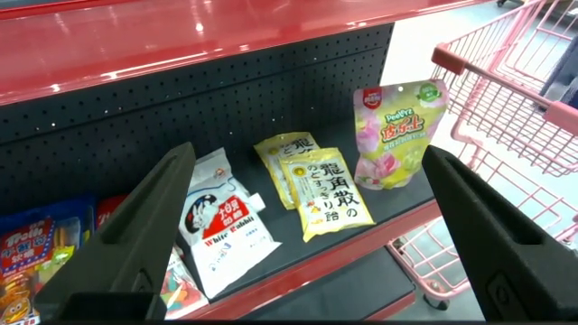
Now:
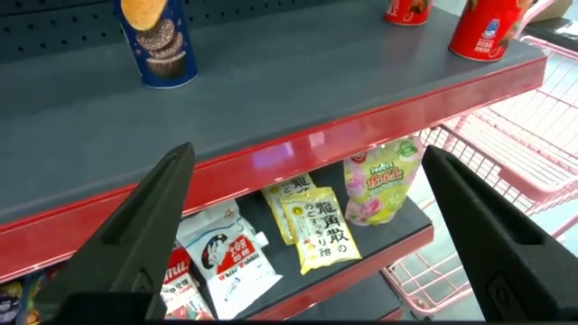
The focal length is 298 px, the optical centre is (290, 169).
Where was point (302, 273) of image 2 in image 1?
[305, 239]
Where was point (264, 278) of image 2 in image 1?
[259, 244]
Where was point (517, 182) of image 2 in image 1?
[568, 122]
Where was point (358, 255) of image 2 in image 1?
[371, 221]
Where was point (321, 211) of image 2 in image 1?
[327, 173]
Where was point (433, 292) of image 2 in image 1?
[449, 275]
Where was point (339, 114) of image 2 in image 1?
out of view
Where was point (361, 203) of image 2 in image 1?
[374, 160]
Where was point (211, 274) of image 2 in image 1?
[196, 239]
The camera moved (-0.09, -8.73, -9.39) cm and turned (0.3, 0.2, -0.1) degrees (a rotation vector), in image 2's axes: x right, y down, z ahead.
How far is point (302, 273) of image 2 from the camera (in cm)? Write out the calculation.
Same point in image 1: (305, 239)
Lens distortion: small
With the camera's turn undone = (305, 239) rotated by (-0.3, -0.2, 0.1) degrees = (304, 241)
Shift in y = 241 − 273 = -32 px
Pixels from centre = 241 − 169 = 72 px
Depth = (focal length × move down − pixels from centre × move ahead) ÷ shift = (298 × (-8.73) − 72 × (-9.39)) ÷ (-32) = (-2601.54 − (-676.08)) ÷ (-32) = -1925.46 ÷ (-32) = 60.2 cm
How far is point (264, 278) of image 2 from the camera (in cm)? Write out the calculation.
Same point in image 1: (259, 244)
Lens distortion: small
With the camera's turn undone = (259, 244) rotated by (-0.3, -0.2, 0.1) degrees = (258, 246)
Shift in y = 246 − 278 = -32 px
Pixels from centre = 246 − 169 = 77 px
Depth = (focal length × move down − pixels from centre × move ahead) ÷ shift = (298 × (-8.73) − 77 × (-9.39)) ÷ (-32) = (-2601.54 − (-723.03)) ÷ (-32) = -1878.51 ÷ (-32) = 58.7 cm
